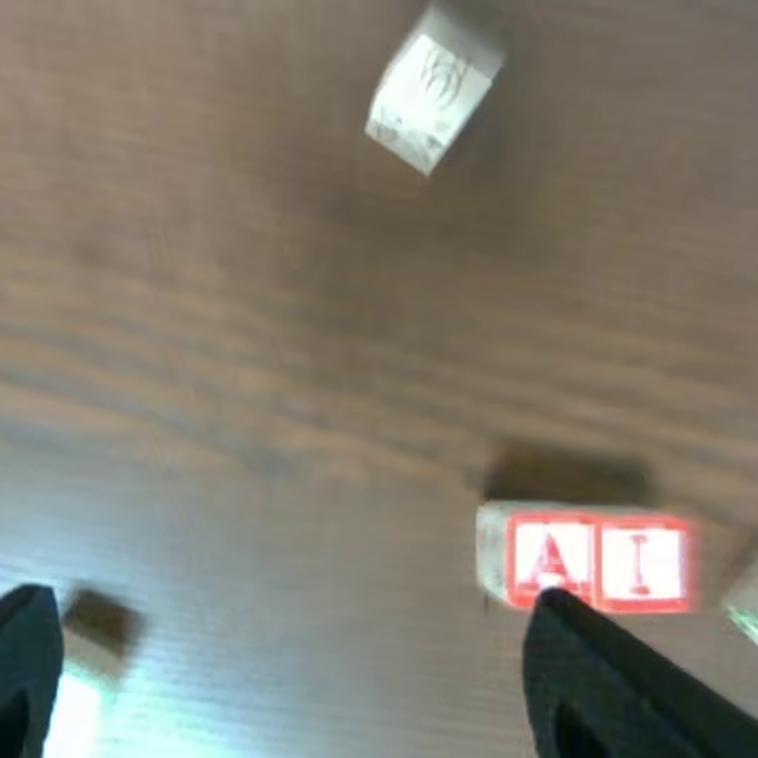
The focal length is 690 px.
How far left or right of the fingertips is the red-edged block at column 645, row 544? Right: 11.9 cm.
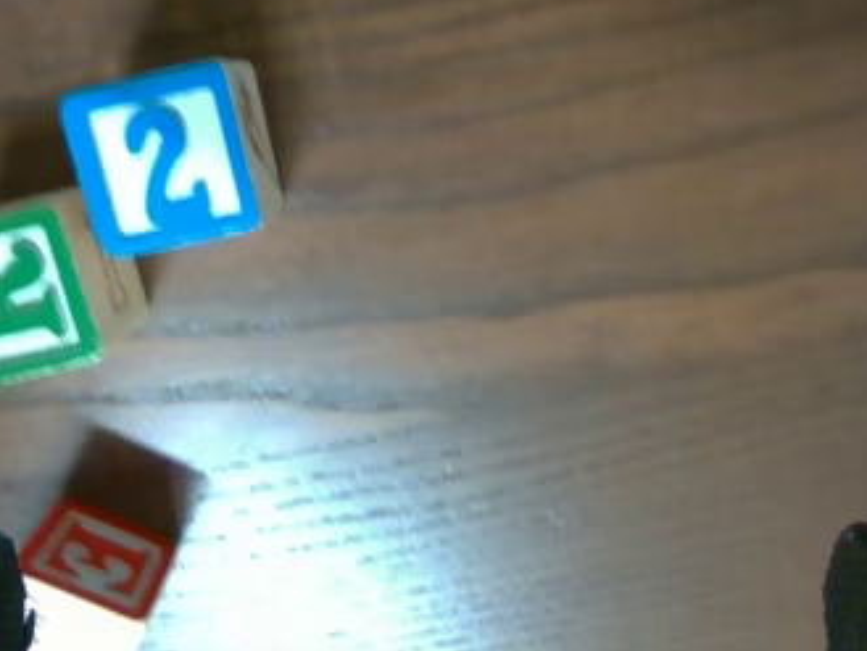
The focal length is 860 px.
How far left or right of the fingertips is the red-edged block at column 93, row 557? Left: 6.7 cm.
